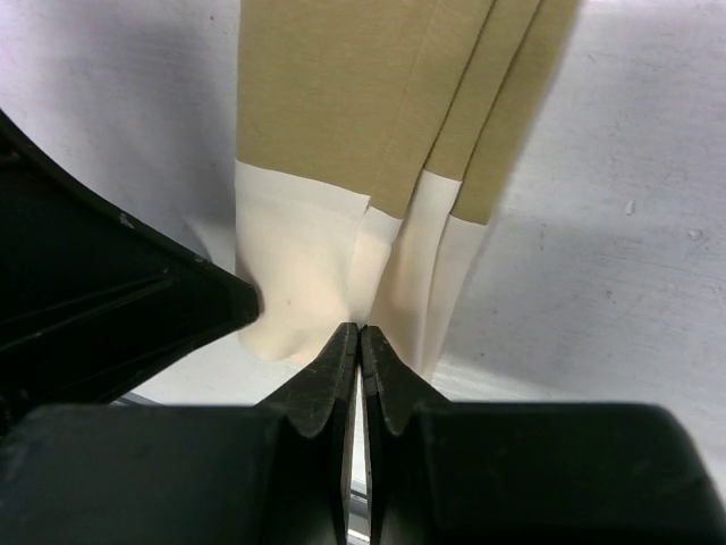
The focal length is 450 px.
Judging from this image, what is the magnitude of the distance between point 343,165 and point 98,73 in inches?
4.02

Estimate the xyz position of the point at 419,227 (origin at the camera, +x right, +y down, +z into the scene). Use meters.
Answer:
(0.017, -0.013, 0.134)

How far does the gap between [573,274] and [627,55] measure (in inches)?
2.32

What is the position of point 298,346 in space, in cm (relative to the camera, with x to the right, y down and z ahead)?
(-2.3, 2.9, 17.0)

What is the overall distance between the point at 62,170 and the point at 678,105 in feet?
0.48

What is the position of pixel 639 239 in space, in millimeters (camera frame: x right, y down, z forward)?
(77, -9, 122)

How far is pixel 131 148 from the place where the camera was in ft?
0.56

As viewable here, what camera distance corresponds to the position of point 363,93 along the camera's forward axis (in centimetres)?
12.5

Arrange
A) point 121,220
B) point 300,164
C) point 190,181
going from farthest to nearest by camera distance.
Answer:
point 190,181 → point 300,164 → point 121,220

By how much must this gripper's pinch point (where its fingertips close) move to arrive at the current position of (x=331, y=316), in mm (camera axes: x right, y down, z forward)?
(-7, -3, 9)

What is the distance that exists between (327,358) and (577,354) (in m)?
0.09

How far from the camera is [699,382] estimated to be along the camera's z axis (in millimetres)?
133

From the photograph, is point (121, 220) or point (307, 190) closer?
point (121, 220)

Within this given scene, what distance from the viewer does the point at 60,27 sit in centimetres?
15.8

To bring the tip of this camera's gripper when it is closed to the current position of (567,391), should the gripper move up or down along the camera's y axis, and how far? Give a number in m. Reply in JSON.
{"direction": "down", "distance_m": 0.022}

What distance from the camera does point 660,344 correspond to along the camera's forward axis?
0.13m

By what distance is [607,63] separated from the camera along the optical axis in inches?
4.23

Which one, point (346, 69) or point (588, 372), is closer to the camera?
point (346, 69)

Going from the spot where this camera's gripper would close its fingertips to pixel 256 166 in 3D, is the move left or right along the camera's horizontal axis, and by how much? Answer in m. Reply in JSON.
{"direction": "left", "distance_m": 0.030}

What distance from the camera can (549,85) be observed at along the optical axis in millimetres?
114

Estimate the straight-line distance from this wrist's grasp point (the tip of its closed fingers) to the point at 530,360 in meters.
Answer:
0.06

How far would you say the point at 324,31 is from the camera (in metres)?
0.12

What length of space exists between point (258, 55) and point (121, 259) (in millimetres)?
70

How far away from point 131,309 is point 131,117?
0.08 meters

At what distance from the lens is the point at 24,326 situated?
0.11 meters

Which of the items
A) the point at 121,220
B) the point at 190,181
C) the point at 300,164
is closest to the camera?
the point at 121,220
